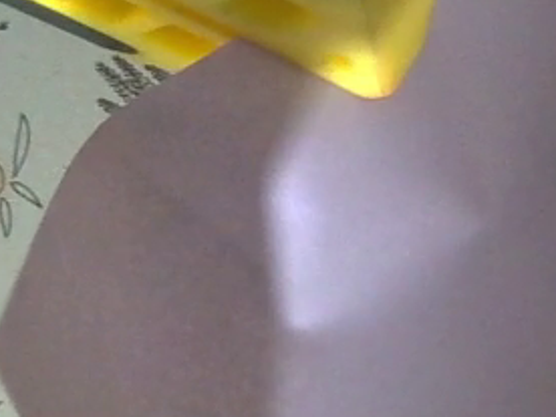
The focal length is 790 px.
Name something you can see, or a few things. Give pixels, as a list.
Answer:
- paper [482,192]

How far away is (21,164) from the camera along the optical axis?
5.59 inches

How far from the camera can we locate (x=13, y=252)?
138 mm

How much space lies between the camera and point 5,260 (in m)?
0.138

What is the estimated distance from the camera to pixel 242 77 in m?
0.102

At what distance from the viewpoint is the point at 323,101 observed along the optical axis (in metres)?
0.106

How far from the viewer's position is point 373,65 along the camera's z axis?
9.7 cm

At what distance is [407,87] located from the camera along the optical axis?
112 mm

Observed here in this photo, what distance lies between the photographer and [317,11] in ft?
0.279

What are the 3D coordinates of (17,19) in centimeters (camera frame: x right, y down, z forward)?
(-5.0, -3.6, 14.9)
